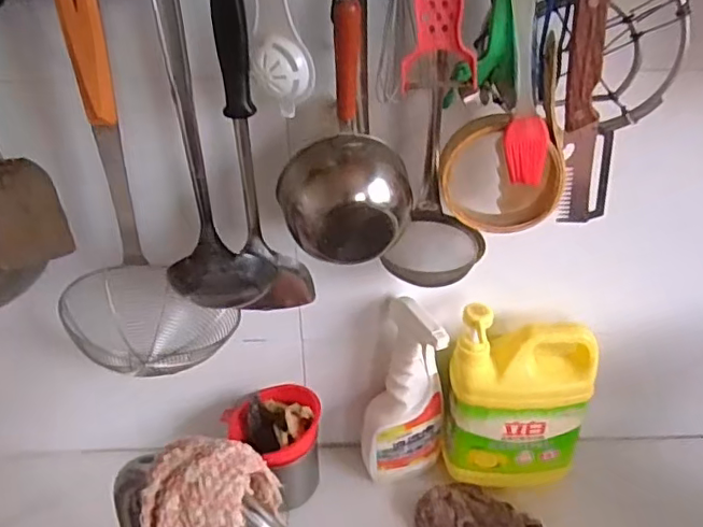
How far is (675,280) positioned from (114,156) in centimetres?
73.3

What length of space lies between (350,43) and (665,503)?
25.35 inches

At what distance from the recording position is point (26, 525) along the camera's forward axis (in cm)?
68.9

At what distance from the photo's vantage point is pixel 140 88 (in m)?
0.510

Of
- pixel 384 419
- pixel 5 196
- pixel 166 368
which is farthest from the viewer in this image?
pixel 384 419

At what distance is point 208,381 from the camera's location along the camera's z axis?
822 millimetres

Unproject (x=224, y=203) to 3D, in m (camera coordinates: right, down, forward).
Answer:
(-0.121, -0.057, 0.575)

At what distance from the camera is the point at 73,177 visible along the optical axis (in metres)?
0.561

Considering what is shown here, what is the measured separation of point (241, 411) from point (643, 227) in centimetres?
57.8

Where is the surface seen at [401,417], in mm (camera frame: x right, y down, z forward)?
(55, 170, 681)

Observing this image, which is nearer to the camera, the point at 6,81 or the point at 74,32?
the point at 74,32

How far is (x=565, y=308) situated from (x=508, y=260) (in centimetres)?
10.7

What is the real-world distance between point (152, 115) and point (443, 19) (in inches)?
10.30

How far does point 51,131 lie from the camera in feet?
1.729

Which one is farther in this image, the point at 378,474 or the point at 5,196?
the point at 378,474

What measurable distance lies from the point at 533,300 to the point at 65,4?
0.739 metres

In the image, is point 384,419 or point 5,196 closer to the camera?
point 5,196

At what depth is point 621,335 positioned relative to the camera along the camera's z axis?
2.896 ft

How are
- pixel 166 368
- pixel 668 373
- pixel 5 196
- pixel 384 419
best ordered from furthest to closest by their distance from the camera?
pixel 668 373, pixel 384 419, pixel 166 368, pixel 5 196

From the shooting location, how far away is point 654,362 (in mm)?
865

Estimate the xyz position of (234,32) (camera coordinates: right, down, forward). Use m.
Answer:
(-0.083, -0.164, 0.426)

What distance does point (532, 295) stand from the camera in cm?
92.6

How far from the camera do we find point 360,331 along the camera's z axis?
2.231 feet
